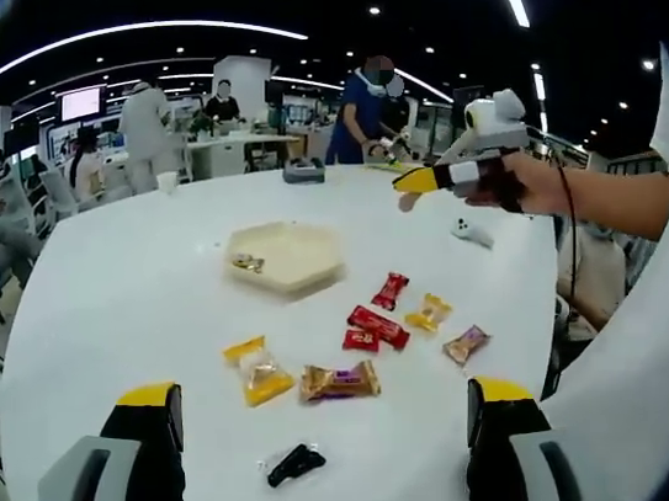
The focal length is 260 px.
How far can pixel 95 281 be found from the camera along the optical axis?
32.8 centimetres

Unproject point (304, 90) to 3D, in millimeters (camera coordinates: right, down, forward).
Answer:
(-666, -3931, 5508)

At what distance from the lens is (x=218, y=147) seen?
2.437 metres

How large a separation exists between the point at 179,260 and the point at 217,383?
28.4 centimetres

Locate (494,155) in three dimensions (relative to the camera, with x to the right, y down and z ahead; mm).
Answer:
(179, -107, 237)

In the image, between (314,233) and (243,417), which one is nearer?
(243,417)

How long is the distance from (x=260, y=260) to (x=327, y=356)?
0.726 ft

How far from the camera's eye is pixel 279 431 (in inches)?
7.71

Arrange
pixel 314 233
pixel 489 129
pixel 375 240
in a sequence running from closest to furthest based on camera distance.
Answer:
pixel 489 129
pixel 314 233
pixel 375 240

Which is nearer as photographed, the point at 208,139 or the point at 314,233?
the point at 314,233

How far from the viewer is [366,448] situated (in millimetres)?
189

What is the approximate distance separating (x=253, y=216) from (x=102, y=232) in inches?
17.20

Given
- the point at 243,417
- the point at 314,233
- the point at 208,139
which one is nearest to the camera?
the point at 243,417

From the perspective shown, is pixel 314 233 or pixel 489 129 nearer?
pixel 489 129

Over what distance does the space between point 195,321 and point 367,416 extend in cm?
24.5

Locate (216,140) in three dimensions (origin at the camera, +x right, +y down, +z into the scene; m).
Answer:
(-1.340, -1.283, 2.603)

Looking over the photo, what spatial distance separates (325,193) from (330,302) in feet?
1.839

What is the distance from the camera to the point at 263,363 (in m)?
0.248

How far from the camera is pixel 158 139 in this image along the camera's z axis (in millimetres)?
1681

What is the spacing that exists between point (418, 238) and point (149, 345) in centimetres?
59.6

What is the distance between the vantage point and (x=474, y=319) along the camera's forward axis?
369 millimetres

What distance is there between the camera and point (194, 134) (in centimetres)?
255.9

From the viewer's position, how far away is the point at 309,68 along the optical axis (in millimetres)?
5224
